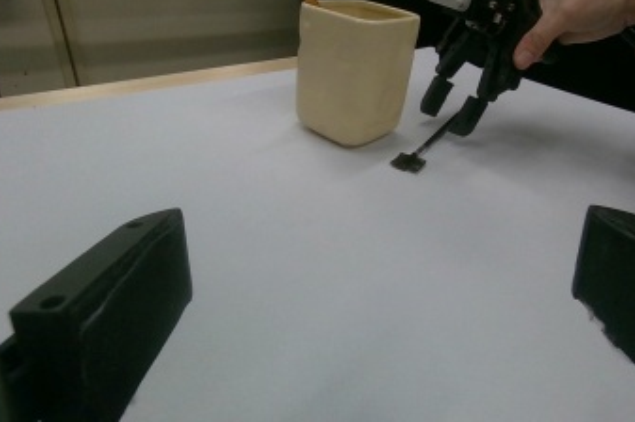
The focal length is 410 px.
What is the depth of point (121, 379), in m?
0.066
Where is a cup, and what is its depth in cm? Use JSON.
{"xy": [358, 32], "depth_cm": 31.0}
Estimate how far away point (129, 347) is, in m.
0.068
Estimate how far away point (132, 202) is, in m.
0.271
